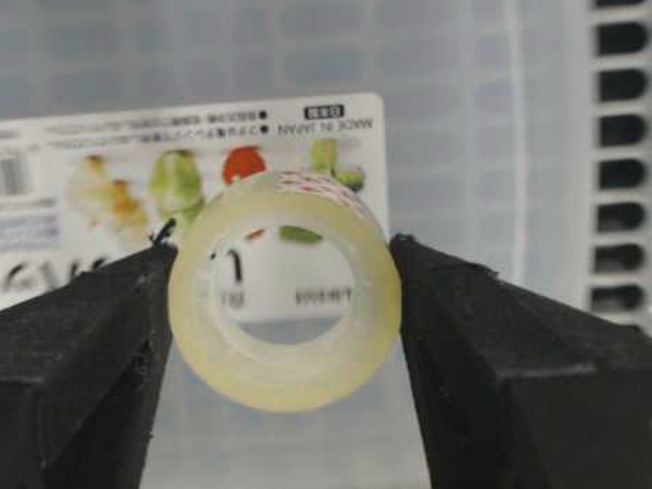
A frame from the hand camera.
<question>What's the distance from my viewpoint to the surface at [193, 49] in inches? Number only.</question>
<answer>7.6</answer>
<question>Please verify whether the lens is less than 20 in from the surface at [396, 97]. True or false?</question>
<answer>true</answer>
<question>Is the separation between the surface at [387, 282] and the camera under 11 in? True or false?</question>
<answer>true</answer>
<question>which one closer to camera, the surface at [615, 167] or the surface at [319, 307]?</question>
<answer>surface at [319, 307]</answer>
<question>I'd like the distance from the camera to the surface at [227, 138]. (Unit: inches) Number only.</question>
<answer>7.8</answer>
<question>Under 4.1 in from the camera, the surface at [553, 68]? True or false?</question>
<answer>false</answer>
